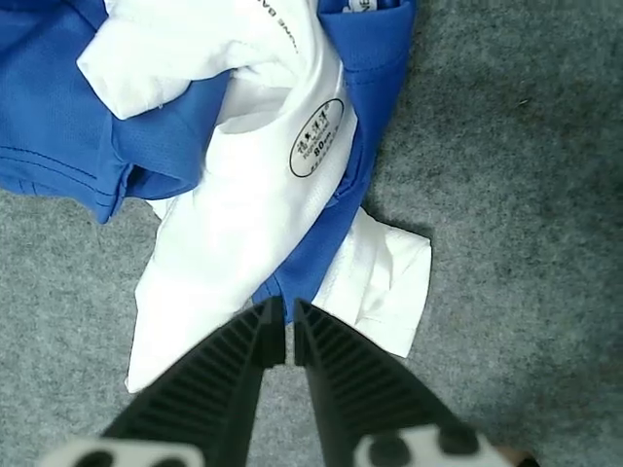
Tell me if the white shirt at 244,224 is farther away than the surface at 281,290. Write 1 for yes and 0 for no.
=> 0
